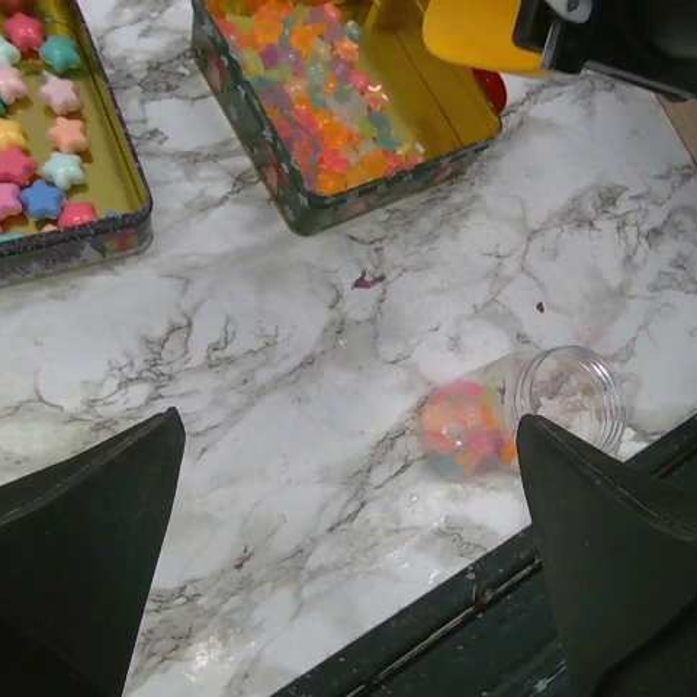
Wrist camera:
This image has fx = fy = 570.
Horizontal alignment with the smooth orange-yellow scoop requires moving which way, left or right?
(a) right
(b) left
a
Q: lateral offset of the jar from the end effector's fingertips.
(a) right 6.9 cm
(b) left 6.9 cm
a
